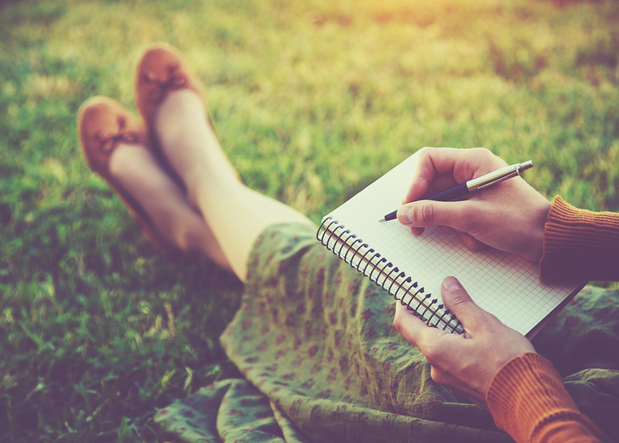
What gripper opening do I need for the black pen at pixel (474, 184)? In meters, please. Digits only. 0.009
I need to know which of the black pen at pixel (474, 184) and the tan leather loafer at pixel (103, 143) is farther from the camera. tan leather loafer
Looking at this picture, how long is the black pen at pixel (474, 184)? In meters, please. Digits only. 0.126
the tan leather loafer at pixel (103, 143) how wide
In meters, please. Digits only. 0.088
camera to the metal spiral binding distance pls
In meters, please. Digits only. 0.468
